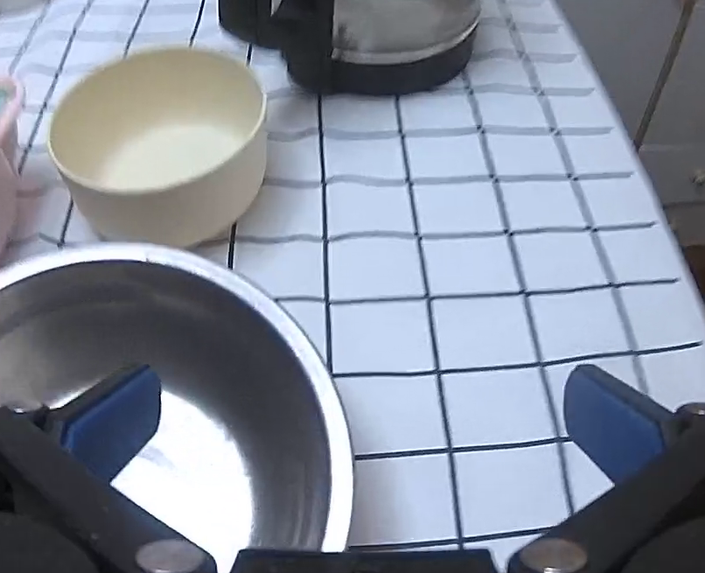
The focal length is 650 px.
Let me know whether point (450, 363) is farther from the camera than 13 centimeters. Yes or no?
Answer:
Yes
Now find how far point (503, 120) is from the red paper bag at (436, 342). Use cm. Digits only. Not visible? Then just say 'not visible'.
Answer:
not visible
